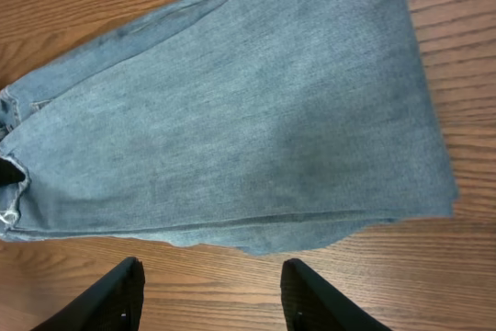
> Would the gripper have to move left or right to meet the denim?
right
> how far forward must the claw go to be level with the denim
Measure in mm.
192
